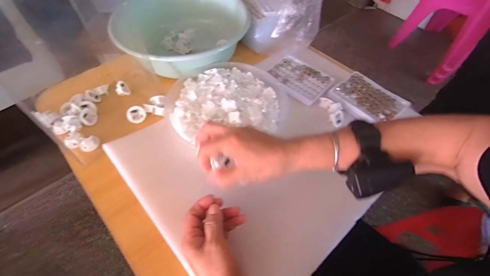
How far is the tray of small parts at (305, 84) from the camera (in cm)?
55.5
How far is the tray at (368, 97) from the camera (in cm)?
51.7
